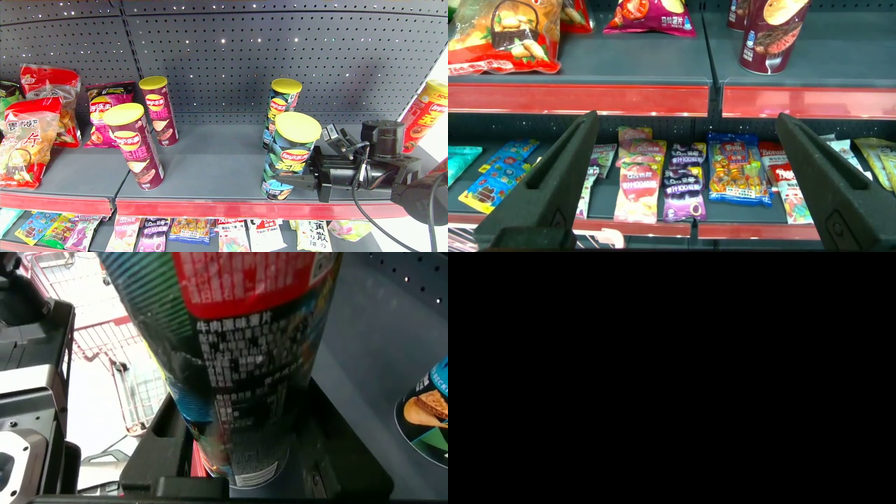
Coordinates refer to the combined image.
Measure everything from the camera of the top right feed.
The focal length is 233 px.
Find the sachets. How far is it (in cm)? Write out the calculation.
Location: (739, 172)
Edges: (709, 170), (762, 170)
Apparent size = 762 - 709 = 53 px
True size ~ 15.1 cm
Depth = focal length * true size / apparent size = 233 * 15.1 / 53 = 66.4 cm
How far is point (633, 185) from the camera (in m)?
0.618
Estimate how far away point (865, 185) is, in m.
0.079
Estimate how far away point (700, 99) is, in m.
0.302
